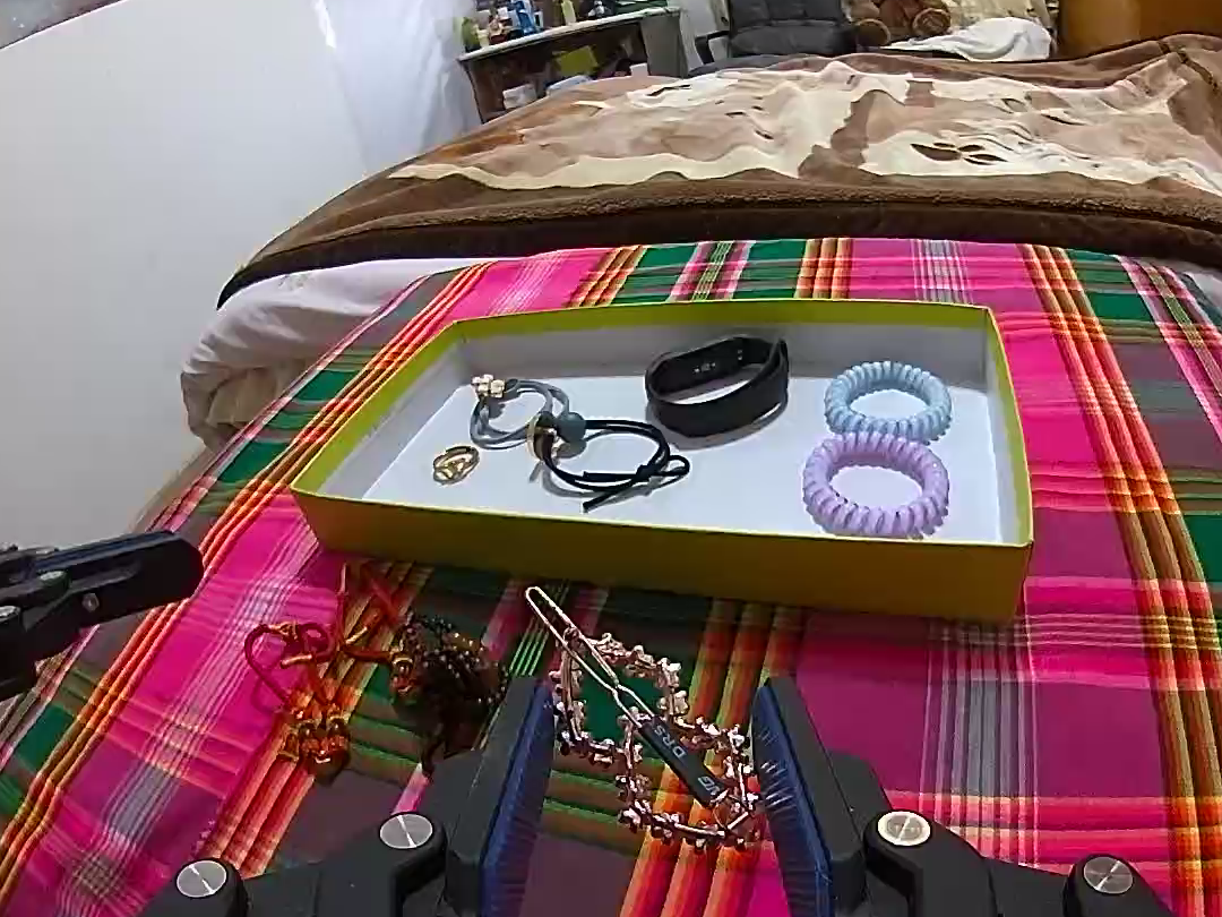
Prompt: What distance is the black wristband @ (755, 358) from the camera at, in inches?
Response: 12.4 in

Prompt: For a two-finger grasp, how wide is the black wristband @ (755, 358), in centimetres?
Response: 6.1 cm

